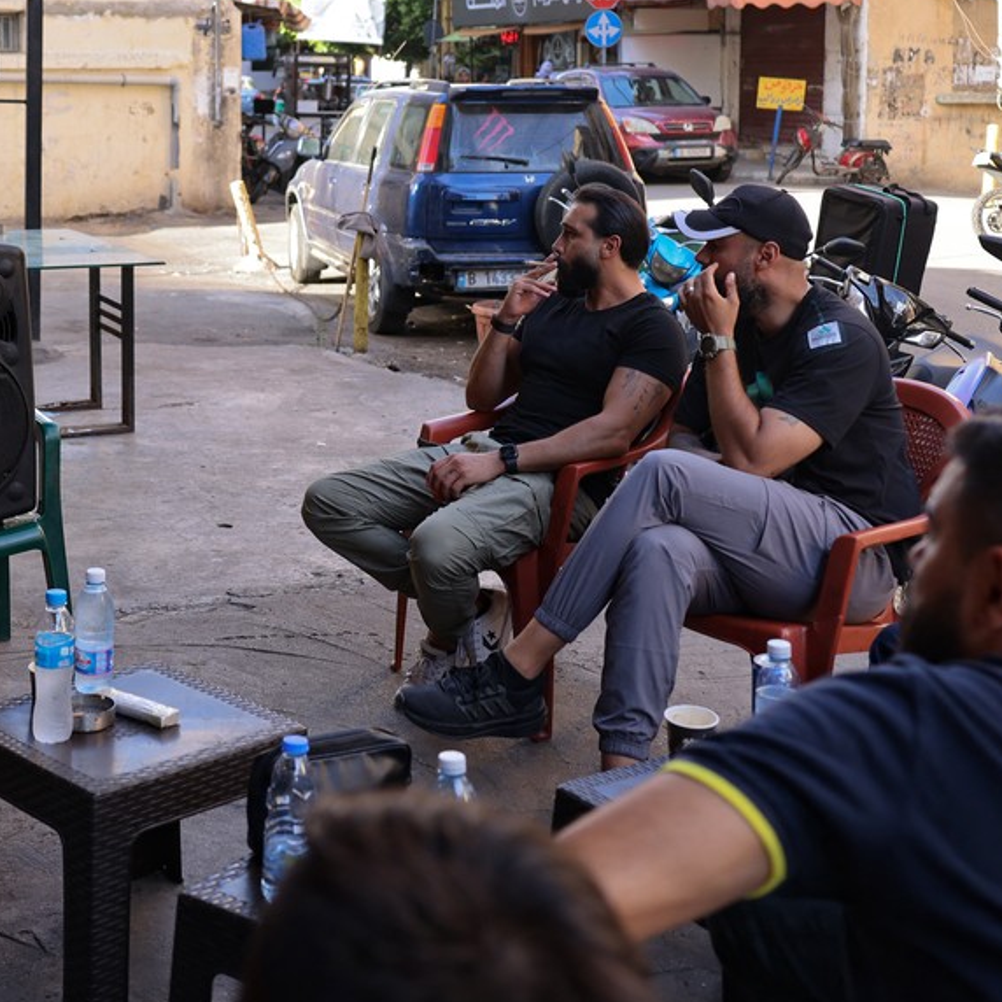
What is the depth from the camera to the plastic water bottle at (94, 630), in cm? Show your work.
Edges: (94, 565), (94, 691)
True size across the line of sight ≈ 23.2 cm
Size in the image = 691 - 565 = 126 px
Focal length ≈ 1770 px
Depth = focal length · true size / size in the image = 1770 · 23.2 / 126 = 325.9 cm
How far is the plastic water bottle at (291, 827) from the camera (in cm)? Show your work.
Edges: (286, 735), (275, 896)
True size across the line of sight ≈ 24.7 cm
Size in the image = √((286 - 275)² + (896 - 735)²) = 161 px
Depth = focal length · true size / size in the image = 1770 · 24.7 / 161 = 271.5 cm
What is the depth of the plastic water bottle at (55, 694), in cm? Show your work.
Edges: (53, 629), (52, 744)
True size across the line of sight ≈ 20.6 cm
Size in the image = √((53 - 52)² + (744 - 629)²) = 115 px
Depth = focal length · true size / size in the image = 1770 · 20.6 / 115 = 317.1 cm
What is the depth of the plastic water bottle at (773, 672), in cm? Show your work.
Edges: (783, 638), (753, 715)
True size across the line of sight ≈ 14.9 cm
Size in the image = √((783 - 753)² + (715 - 638)²) = 83 px
Depth = focal length · true size / size in the image = 1770 · 14.9 / 83 = 317.7 cm
